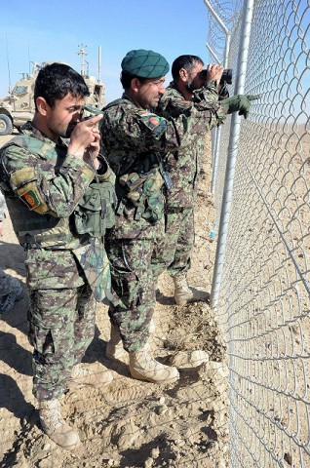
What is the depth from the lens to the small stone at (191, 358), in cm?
255.8
